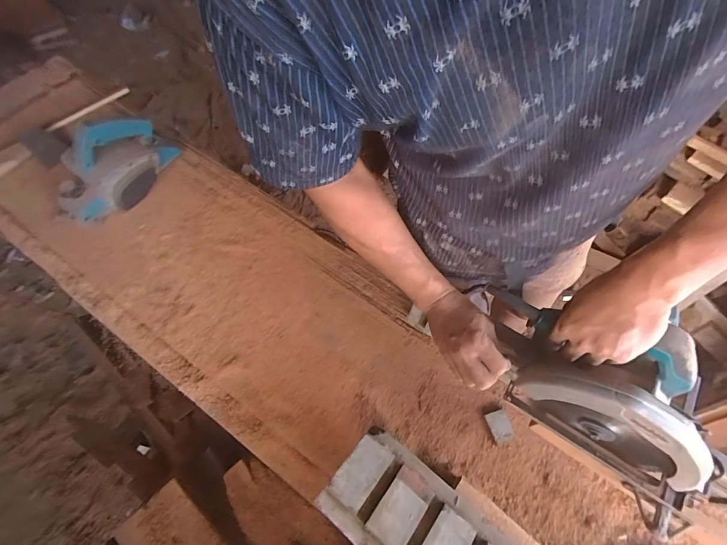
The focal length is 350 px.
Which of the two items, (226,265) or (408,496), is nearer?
(408,496)

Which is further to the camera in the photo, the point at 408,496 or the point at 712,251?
the point at 408,496

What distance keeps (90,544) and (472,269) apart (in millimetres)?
1528

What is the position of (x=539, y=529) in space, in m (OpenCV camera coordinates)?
(0.267, 0.391, 0.539)

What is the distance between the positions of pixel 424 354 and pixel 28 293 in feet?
5.75

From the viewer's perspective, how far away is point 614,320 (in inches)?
14.90

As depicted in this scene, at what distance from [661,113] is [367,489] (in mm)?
493

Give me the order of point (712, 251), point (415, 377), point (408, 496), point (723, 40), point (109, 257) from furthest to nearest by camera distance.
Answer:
point (109, 257)
point (415, 377)
point (408, 496)
point (712, 251)
point (723, 40)

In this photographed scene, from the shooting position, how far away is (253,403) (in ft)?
2.02

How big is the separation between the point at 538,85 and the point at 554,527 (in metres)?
0.63

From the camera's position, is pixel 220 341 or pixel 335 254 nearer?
pixel 220 341

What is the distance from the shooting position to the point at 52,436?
4.319 feet

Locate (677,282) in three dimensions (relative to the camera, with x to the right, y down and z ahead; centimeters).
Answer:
(30.2, 1.0, 34.2)

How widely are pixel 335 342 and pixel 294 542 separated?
0.33 metres

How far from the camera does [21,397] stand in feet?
4.52

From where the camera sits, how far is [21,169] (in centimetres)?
81.6

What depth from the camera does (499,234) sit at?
0.41 meters

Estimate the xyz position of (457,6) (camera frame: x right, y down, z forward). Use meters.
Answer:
(0.048, -0.136, 0.182)

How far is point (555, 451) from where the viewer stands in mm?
595

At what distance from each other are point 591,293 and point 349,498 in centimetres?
38.8

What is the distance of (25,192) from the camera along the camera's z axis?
80.5 centimetres

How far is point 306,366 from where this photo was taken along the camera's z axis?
637 mm

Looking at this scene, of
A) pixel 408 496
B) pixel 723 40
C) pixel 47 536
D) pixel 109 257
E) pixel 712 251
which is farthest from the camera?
pixel 47 536
